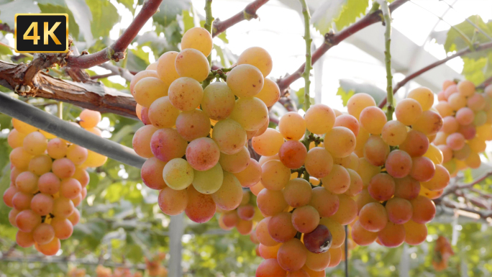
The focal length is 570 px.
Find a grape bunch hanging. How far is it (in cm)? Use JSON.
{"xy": [201, 125], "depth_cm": 38.7}
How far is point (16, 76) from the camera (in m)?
0.466
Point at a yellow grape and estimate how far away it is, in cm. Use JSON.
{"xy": [229, 193], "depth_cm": 40.0}
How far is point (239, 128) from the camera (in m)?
0.386
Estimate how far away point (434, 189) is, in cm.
52.2
